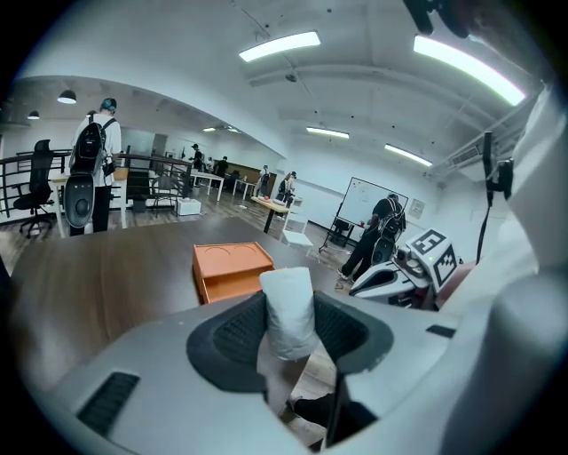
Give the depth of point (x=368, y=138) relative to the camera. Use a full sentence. As far as I can tell, point (x=368, y=138) is 3.29m from the camera.
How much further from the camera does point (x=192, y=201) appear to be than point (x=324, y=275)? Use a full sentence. Along the optical axis, point (x=192, y=201) is offset behind point (x=324, y=275) by 1.76m.
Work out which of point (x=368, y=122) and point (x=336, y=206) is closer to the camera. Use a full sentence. Between point (x=368, y=122) and point (x=336, y=206), the one closer to the camera is point (x=368, y=122).
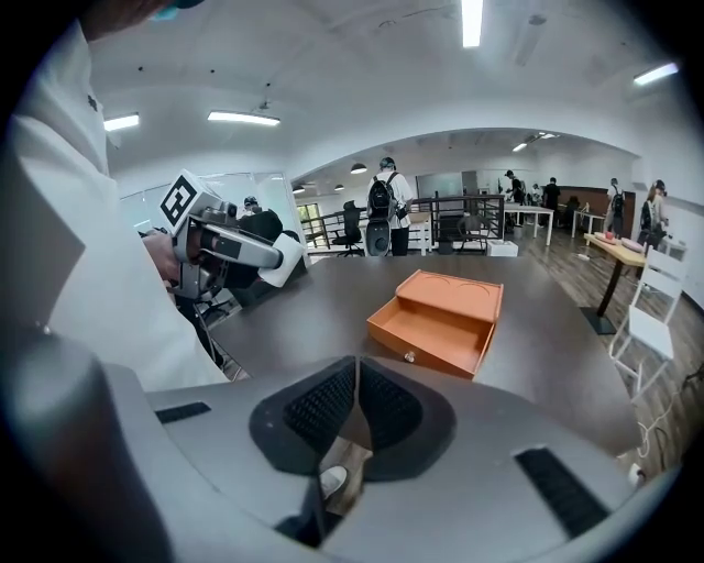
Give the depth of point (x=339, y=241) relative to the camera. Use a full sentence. As far as I can tell, point (x=339, y=241) is 3.58m from the camera.
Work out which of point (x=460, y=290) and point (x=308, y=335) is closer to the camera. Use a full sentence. Between point (x=460, y=290) and point (x=308, y=335), the one closer to the camera is point (x=460, y=290).
